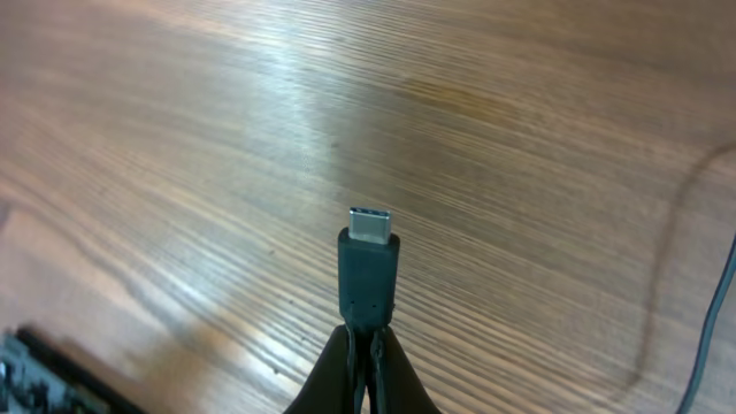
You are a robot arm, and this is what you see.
Query: Compute the depth of pixel 449,248 in camera coordinates. Round it.
Result: 10 inches or so.
Query: Would pixel 734,243 be more than 15 inches from the camera in this shot? Reply YES or NO.
Result: NO
Query: distance camera pixel 605,259
Round it.
Result: Approximately 9 inches.
Query: How far into the scene is pixel 45,37, counting from the camera? Round it.
Result: Somewhere near 15 inches.
